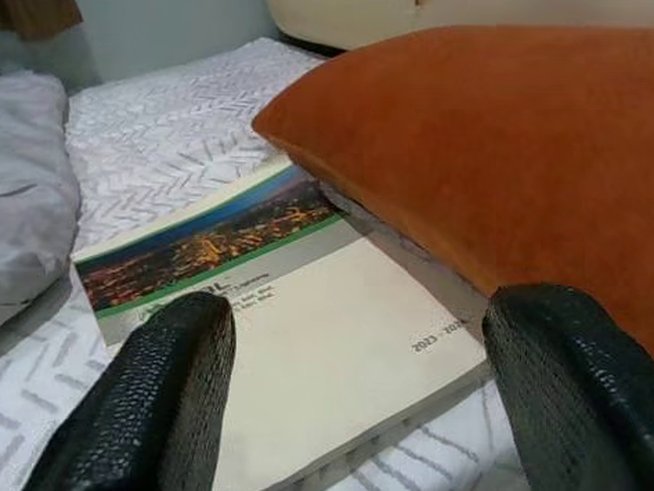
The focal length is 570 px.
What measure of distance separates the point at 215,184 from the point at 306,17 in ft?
1.634

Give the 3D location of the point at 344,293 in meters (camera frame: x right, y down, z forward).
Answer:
(0.011, 0.031, 0.355)

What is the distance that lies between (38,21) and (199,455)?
3.178 ft

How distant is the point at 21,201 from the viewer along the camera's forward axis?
1.656ft

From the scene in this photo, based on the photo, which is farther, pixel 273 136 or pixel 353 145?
pixel 273 136

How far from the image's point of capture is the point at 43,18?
0.868 m

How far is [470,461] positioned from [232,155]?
0.433 meters

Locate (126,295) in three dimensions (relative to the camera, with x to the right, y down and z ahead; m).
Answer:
(-0.139, 0.035, 0.389)

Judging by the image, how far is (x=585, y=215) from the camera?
24.4 centimetres

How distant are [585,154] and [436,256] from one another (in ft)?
0.380

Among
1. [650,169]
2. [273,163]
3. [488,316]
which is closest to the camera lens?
[488,316]

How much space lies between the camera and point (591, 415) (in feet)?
0.213

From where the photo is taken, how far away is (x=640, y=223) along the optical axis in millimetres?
226

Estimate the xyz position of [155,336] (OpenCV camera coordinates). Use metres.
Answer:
(-0.024, 0.013, 0.078)

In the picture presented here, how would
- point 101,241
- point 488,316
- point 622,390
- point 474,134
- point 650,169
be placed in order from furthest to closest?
point 101,241 → point 474,134 → point 650,169 → point 488,316 → point 622,390

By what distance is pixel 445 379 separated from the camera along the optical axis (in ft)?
0.925

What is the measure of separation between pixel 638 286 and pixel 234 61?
2.872 ft

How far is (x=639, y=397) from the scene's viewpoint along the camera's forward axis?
0.207 ft

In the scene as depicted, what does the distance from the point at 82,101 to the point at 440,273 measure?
0.749 metres

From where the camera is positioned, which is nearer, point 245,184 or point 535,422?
point 535,422

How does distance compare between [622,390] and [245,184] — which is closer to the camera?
[622,390]

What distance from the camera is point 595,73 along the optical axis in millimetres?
283

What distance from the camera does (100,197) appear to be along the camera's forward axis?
0.566 meters
